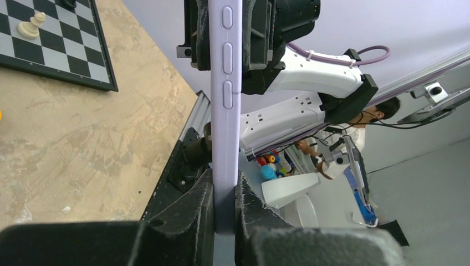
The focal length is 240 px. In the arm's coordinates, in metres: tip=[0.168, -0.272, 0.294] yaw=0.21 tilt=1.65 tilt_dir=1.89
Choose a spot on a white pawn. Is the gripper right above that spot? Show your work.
White pawn: pixel (28, 27)
Spot straight below the gripper: below the picture
Error right in the picture ≈ -0.179 m
Error up in the picture ≈ 0.268 m
Picture right, in the arm's axes = (cos(yaw), sin(yaw)) = (cos(0.21), sin(0.21)) = (0.978, 0.208)
Picture up, in the arm's axes = (-sin(yaw), cos(yaw)) = (-0.208, 0.978)
Move = error right × picture right + error up × picture up = -0.179 × (0.978, 0.208) + 0.268 × (-0.208, 0.978) = (-0.231, 0.225) m
New position = tip + move = (0.168, -0.272) + (-0.231, 0.225) = (-0.063, -0.047) m
Length of the move = √((-0.231)² + 0.225²) = 0.322 m
Lined up (within 0.02 m)? 0.322 ≥ 0.02, so no
